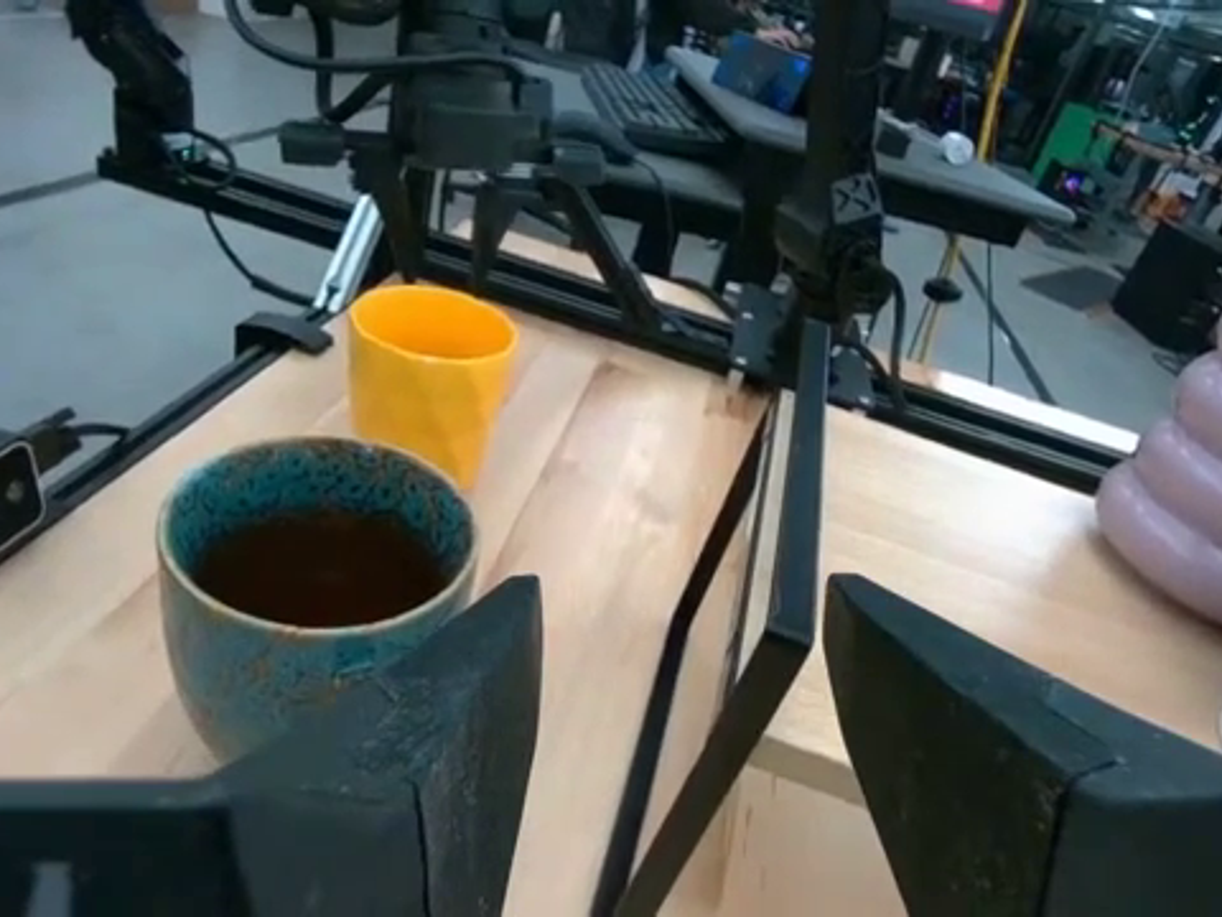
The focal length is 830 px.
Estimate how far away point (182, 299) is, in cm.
226.8
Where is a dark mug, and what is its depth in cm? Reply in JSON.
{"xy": [319, 536], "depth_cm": 31.5}
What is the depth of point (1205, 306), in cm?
404.9
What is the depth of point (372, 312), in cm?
43.3
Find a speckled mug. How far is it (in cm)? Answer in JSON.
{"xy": [260, 671], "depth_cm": 23.7}
